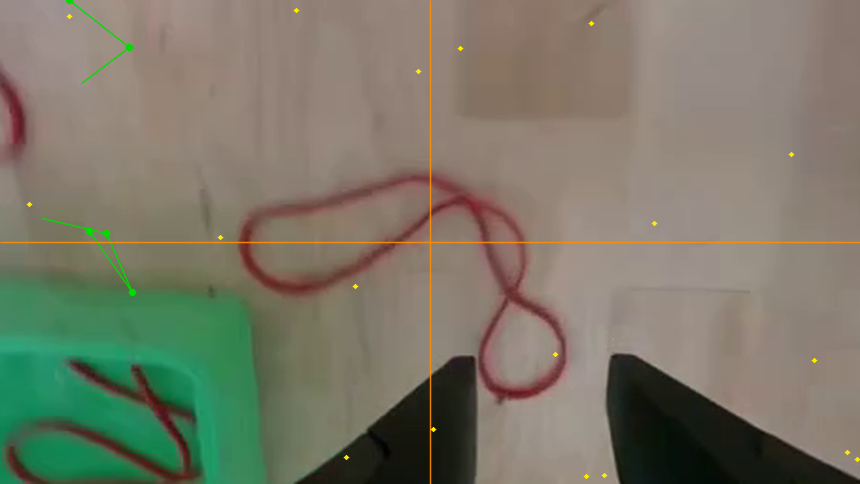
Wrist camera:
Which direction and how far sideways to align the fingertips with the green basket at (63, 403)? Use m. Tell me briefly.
Probably 0.161m left.

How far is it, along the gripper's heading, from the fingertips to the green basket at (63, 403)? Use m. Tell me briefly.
The green basket at (63, 403) is 0.091m ahead.

